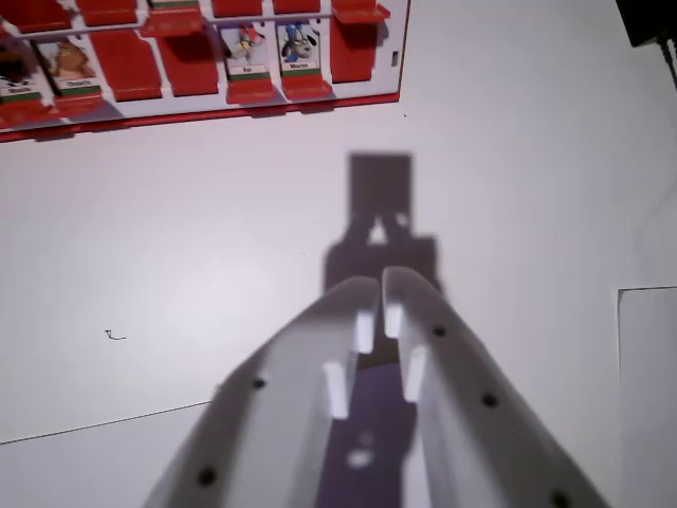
Which sits further from the lens, the spot at (635,205) or the spot at (116,461)? Answer: The spot at (635,205).
Pick the nearer of the spot at (128,482) and the spot at (504,35). Answer: The spot at (128,482).
is the bare white table at (190,265) closer than 10 cm to the camera
Answer yes or no. Answer: No.
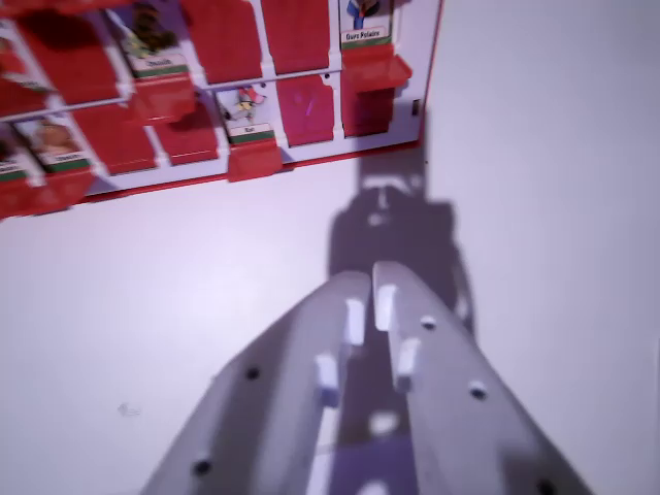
is the bare white table at (155,309) closer than 49 cm to the camera
Answer yes or no. Answer: Yes.
